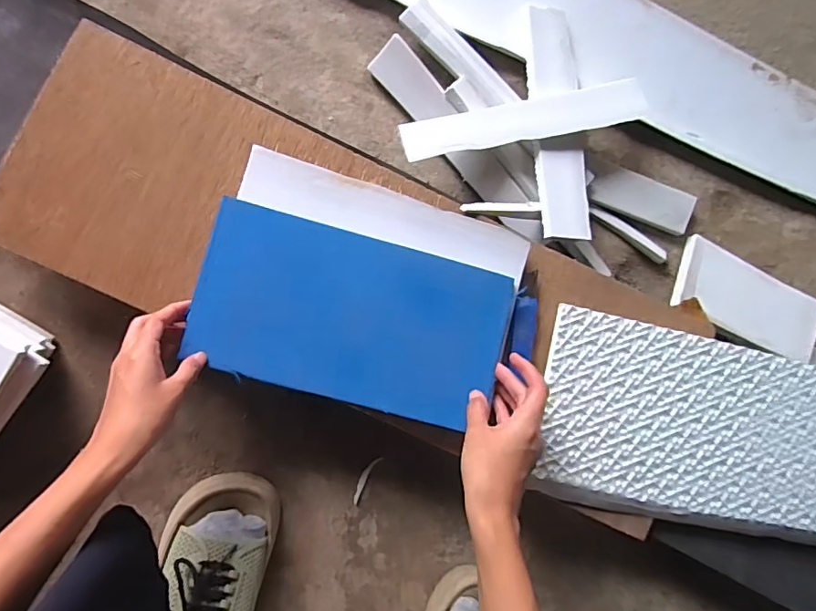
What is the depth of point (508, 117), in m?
0.555
